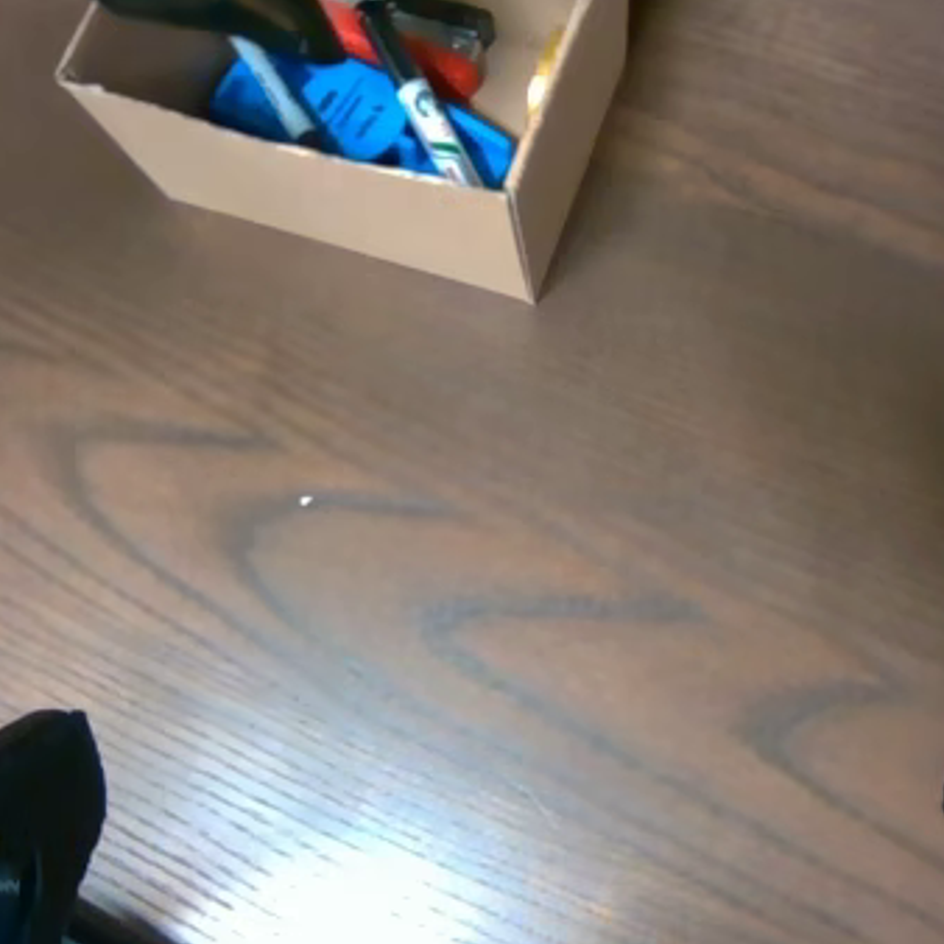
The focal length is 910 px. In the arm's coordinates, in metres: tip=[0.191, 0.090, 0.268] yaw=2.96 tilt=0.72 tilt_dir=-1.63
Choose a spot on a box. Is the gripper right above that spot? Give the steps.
Box: pixel (141, 68)
Where the gripper would land: (587, 721)
Error right in the picture ≈ -0.188 m
Error up in the picture ≈ 0.271 m
Picture right, in the arm's axes = (cos(yaw), sin(yaw)) = (cos(2.96), sin(2.96)) = (-0.984, 0.181)
Picture up, in the arm's axes = (-sin(yaw), cos(yaw)) = (-0.181, -0.984)
Move = error right · picture right + error up · picture up = -0.188 · (-0.984, 0.181) + 0.271 · (-0.181, -0.984) = (0.136, -0.301) m
New position = tip + move = (0.191, 0.090) + (0.136, -0.301) = (0.327, -0.211) m
Length of the move = √(0.136² + (-0.301)²) = 0.330 m
Lined up (within 0.02 m)? 0.330 ≥ 0.02, so no
